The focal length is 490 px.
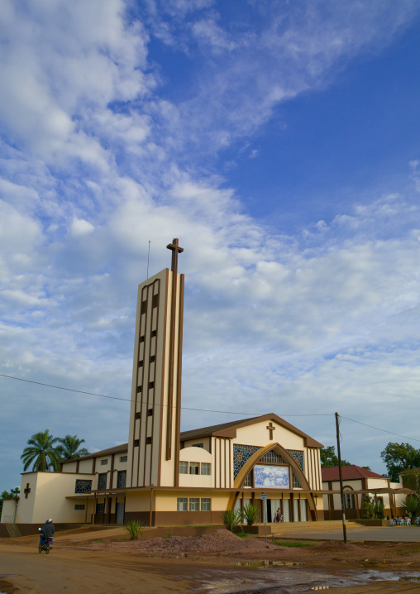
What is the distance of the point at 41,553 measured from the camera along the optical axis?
2173 centimetres

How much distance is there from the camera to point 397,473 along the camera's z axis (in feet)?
255

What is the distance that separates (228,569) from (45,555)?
8828 mm

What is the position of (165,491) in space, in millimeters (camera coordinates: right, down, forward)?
(-3293, 14433, 36781)

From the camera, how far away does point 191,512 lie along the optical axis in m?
38.1

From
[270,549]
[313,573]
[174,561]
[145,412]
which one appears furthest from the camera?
[145,412]

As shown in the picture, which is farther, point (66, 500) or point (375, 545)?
point (66, 500)

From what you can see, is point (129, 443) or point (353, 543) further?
point (129, 443)

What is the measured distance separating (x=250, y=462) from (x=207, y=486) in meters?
5.46

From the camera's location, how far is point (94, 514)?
43656mm

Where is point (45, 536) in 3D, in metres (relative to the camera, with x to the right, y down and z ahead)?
(-6.95, 10.14, 20.92)

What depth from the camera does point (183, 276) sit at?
140ft

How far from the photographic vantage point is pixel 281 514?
44.8 metres

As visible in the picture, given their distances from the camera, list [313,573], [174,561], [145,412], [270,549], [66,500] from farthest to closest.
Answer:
1. [66,500]
2. [145,412]
3. [270,549]
4. [174,561]
5. [313,573]

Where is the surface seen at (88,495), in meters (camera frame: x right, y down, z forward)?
(-10.97, 18.01, 44.75)

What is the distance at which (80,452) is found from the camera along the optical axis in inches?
2773

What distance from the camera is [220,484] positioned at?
39.9m

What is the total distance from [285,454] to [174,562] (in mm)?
28638

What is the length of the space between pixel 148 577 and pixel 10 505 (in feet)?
132

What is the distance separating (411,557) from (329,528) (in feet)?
81.2

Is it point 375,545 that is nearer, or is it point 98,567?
point 98,567

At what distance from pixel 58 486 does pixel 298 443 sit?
23.0 metres

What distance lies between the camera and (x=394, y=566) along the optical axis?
16938 mm
